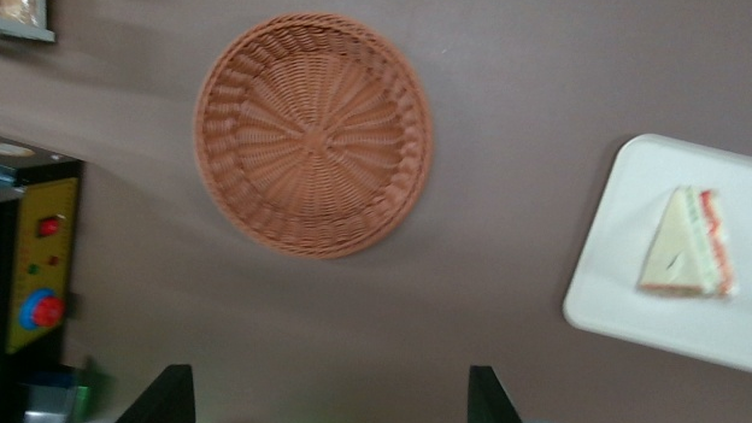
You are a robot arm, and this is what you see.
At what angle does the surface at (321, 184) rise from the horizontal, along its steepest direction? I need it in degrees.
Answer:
2°.
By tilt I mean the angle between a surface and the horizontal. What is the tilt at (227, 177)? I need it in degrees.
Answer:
53°.
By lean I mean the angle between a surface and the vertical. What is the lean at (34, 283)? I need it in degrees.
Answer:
2°.
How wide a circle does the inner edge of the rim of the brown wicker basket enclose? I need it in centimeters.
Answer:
27.7 cm.
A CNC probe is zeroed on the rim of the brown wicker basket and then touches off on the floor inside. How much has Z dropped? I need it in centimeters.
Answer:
4.6 cm.
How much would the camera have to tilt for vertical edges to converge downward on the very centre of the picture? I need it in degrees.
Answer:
12°.
